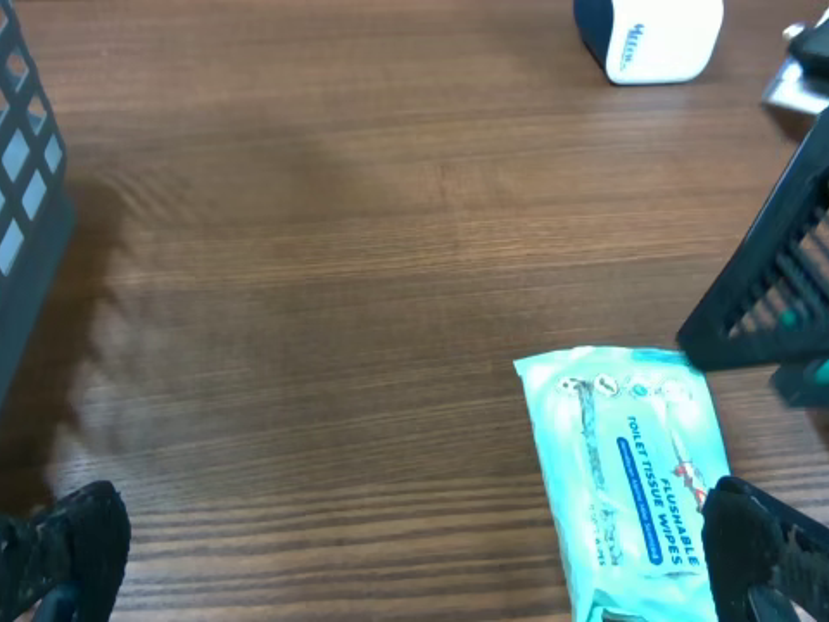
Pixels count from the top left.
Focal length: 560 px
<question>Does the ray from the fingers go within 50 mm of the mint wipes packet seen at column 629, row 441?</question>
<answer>No.</answer>
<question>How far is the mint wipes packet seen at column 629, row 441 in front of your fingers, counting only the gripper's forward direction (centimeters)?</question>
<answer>10.3</answer>
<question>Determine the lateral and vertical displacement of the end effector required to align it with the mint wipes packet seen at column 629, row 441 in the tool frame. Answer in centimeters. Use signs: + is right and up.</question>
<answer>8.3, -6.9</answer>
